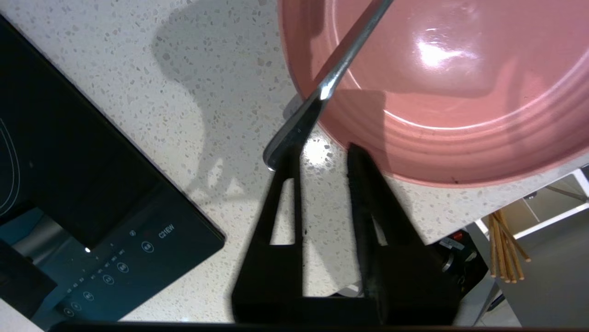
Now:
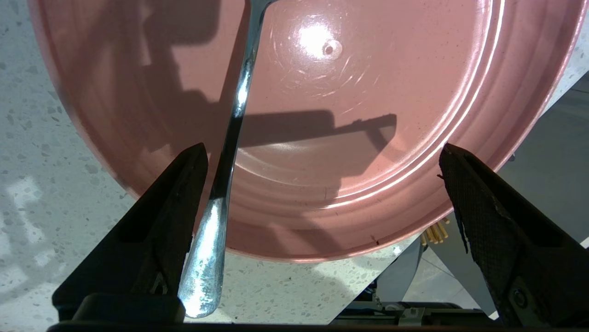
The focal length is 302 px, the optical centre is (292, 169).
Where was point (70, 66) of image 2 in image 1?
out of view
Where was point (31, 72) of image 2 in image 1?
out of view
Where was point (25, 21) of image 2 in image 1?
out of view
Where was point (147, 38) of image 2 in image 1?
out of view
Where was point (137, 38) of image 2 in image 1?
out of view
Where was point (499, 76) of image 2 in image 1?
out of view
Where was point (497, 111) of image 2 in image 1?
out of view
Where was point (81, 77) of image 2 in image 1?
out of view
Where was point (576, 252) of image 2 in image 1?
on the gripper
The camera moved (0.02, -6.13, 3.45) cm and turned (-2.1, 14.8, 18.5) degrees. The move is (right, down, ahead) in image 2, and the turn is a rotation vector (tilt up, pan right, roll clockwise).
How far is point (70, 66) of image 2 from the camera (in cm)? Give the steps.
In image 1: out of view, so can't triangulate
Depth ≈ 10.2 cm
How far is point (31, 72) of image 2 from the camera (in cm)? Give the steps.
In image 1: out of view, so can't triangulate
Depth ≈ 12.4 cm
